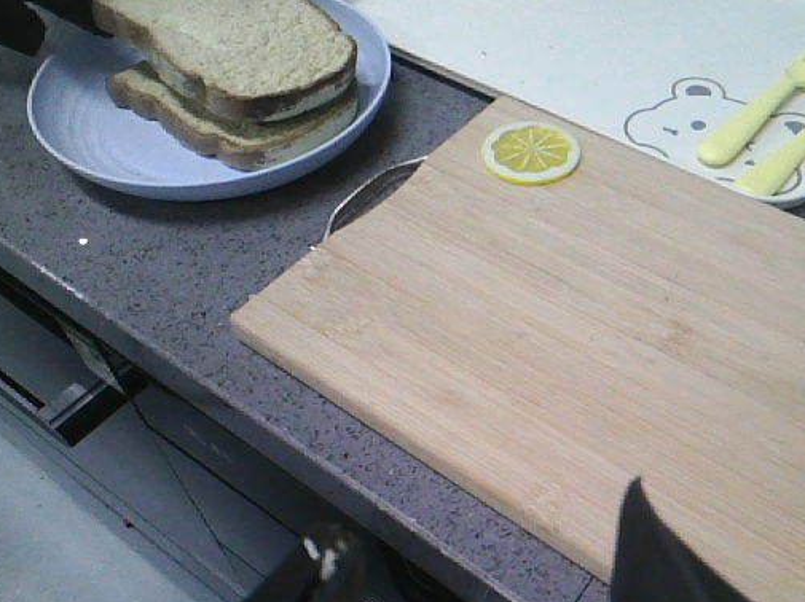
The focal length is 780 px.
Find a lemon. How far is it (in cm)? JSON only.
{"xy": [525, 152], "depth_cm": 46.3}
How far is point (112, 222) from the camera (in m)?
0.459
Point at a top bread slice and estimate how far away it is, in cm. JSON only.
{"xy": [255, 59], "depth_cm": 46.1}
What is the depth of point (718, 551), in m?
0.313
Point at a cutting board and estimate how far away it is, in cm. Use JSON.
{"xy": [571, 338], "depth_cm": 38.1}
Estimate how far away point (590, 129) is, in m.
0.480
